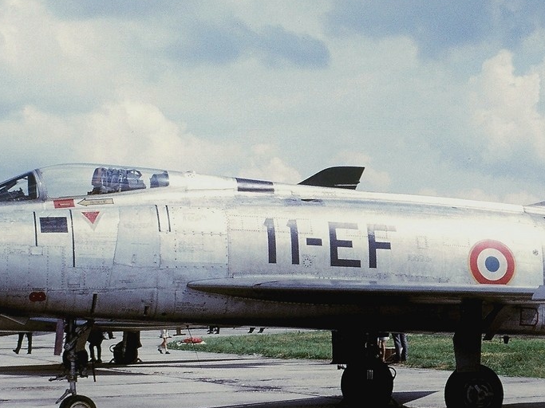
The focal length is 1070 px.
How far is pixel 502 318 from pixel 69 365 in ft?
18.8

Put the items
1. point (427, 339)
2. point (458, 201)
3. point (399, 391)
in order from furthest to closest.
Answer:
1. point (427, 339)
2. point (399, 391)
3. point (458, 201)

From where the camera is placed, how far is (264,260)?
522 inches

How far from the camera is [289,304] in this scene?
44.3 ft

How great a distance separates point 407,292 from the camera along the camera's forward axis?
43.5ft

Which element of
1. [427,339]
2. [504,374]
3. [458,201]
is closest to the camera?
[458,201]

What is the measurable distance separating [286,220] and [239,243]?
27.9 inches

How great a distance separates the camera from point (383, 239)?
45.2ft

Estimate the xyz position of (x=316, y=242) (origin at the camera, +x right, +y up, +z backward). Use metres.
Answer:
(0.55, -0.49, -13.46)

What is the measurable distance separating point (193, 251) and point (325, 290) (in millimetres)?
1674

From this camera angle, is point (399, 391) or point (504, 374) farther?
point (504, 374)

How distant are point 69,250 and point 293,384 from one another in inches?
395

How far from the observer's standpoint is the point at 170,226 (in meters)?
13.1

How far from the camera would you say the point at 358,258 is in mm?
13579

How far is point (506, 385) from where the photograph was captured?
830 inches

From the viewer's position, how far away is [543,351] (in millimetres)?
29361

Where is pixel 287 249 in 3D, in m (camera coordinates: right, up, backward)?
(0.19, -0.56, -13.36)

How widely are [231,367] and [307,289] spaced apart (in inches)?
631

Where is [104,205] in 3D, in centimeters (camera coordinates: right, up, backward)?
(-201, -2, -1297)

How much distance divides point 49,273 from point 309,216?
3358 millimetres

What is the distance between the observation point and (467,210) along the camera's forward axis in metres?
14.7

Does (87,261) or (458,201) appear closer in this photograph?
(87,261)

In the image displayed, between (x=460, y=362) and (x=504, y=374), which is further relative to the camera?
(x=504, y=374)
